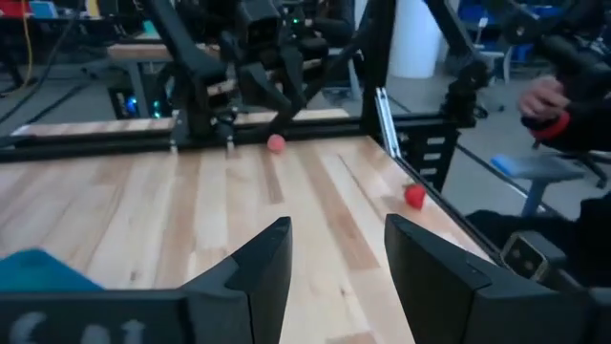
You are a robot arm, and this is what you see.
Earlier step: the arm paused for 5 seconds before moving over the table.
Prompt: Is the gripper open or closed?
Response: The gripper is open, with a gap between its two fingers.

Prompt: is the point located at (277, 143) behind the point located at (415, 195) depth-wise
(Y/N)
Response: Y.

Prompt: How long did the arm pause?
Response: The arm paused for 5 seconds.

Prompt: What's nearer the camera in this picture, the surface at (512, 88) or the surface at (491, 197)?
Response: The surface at (491, 197).

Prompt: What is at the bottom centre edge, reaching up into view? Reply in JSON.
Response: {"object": "black gripper fingers"}

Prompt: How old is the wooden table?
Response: The photo can't show how old the table is.

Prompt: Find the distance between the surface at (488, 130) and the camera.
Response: 3.367 metres.

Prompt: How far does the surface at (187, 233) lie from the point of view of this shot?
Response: 0.419 metres.

